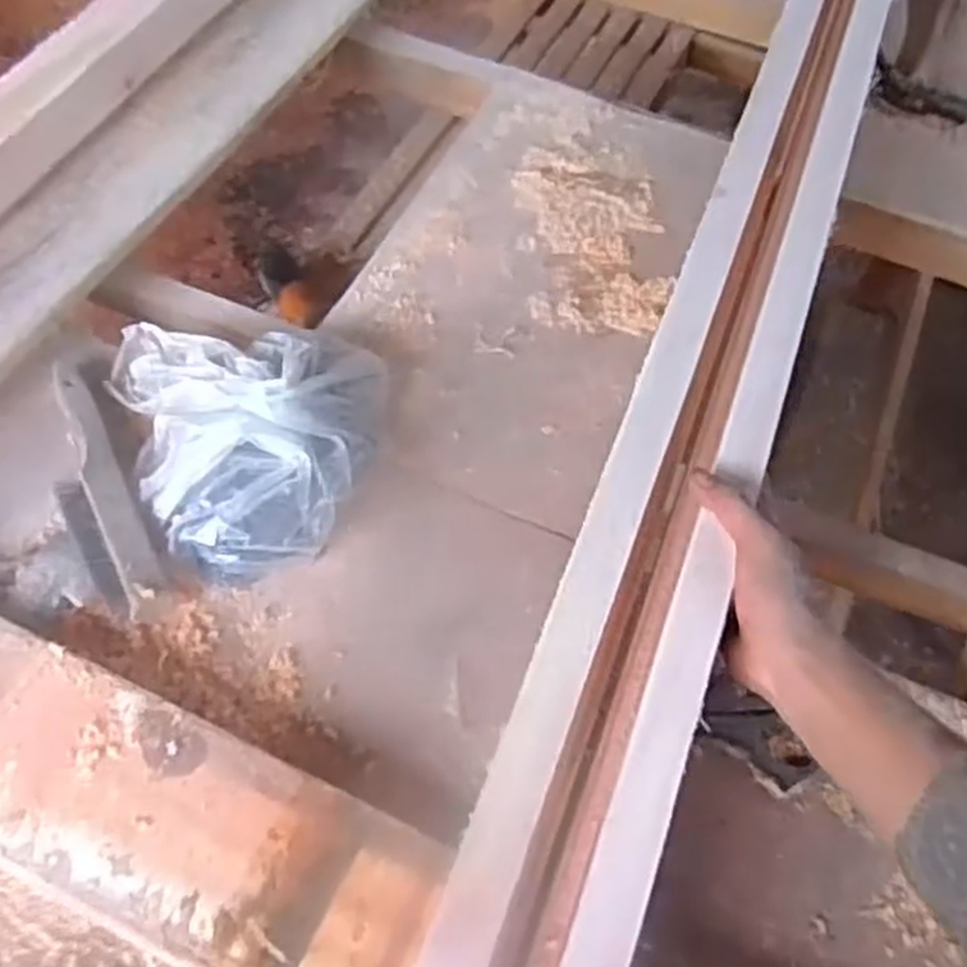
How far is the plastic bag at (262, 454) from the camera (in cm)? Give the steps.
Endpoints: (107, 388), (386, 388)
Real size ~ 21.5 cm
Apparent size = 386 - 107 = 279 px
Focal length ~ 900 px
Distance from the camera = focal length * real size / apparent size = 900 * 21.5 / 279 = 69.4 cm
